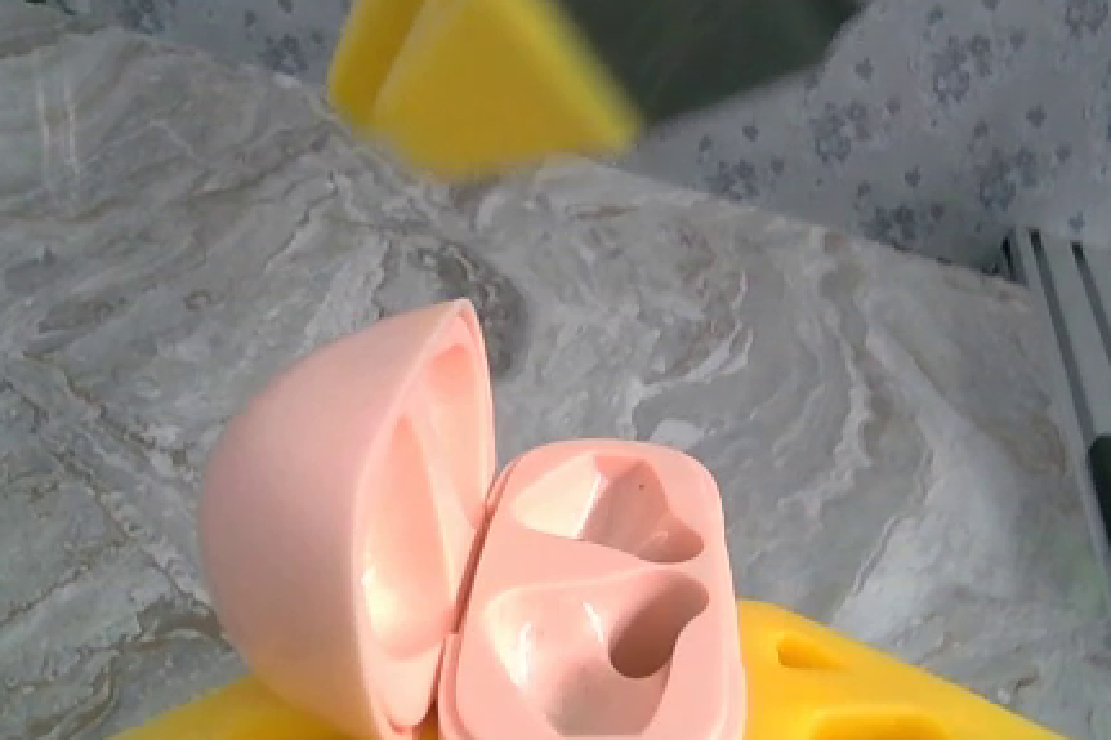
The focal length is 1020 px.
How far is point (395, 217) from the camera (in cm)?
56.9
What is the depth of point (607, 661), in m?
0.073
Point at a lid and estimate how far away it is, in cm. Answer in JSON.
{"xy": [354, 473], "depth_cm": 6.1}
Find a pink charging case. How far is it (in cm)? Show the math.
Location: (552, 602)
Endpoints: (215, 605), (733, 605)
Apparent size = 733 - 215 = 518 px
True size: about 3.6 cm
Depth = focal length * true size / apparent size = 1020 * 3.6 / 518 = 7.1 cm
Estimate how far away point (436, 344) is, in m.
0.078
